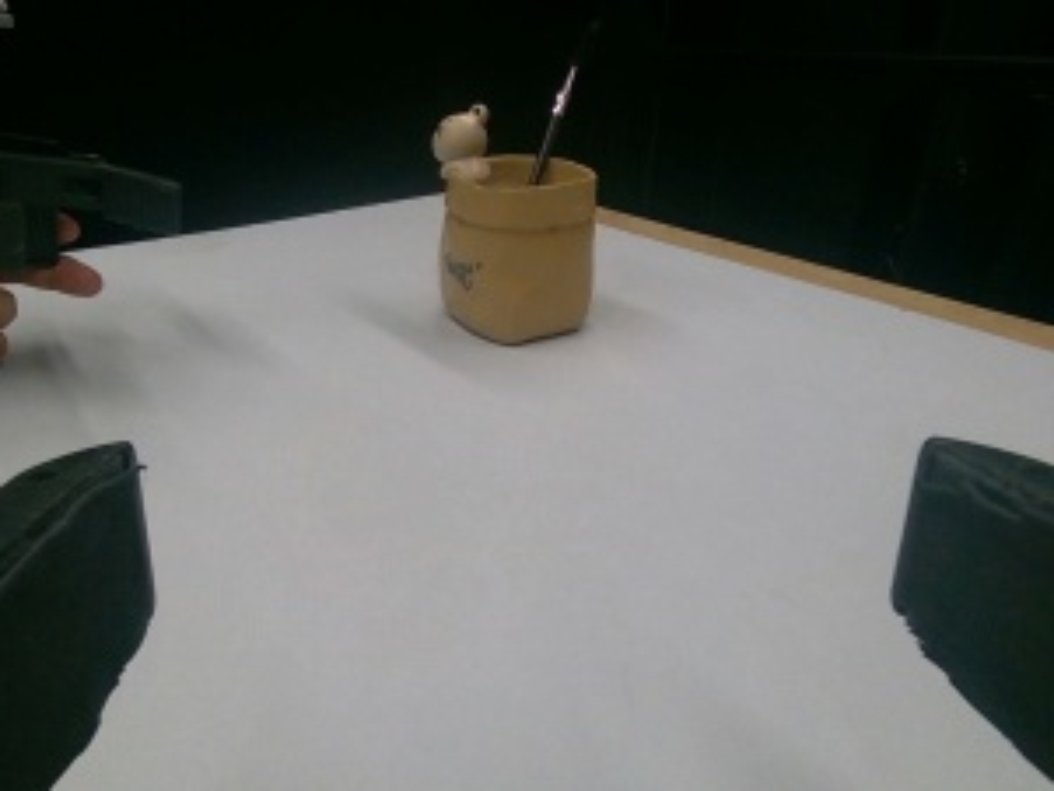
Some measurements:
[request] Does a 3 cm opening suffice to grasp the small tan cup across its width? Return JSON.
[reply] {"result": false}
